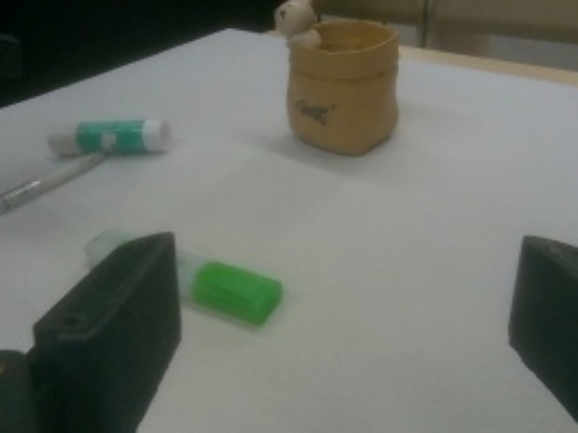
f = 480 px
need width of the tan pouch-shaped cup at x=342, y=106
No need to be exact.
8 cm
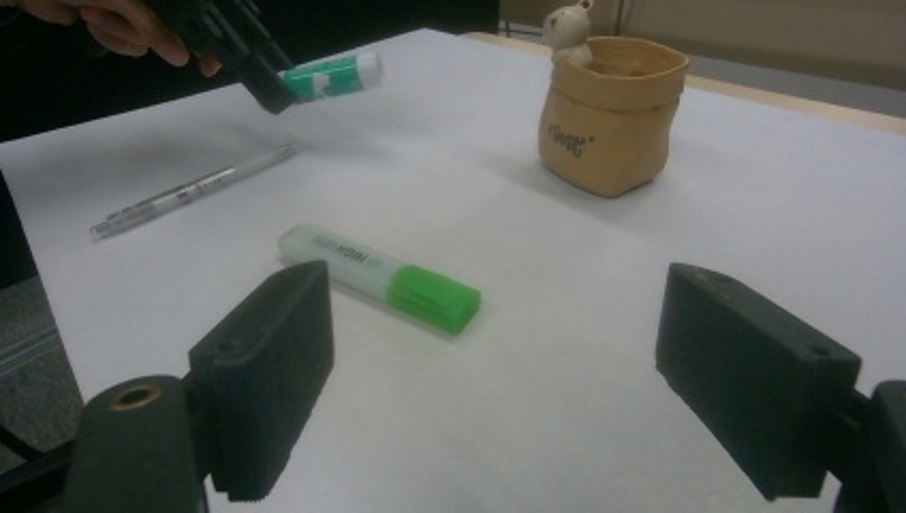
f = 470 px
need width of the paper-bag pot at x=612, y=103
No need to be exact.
7 cm
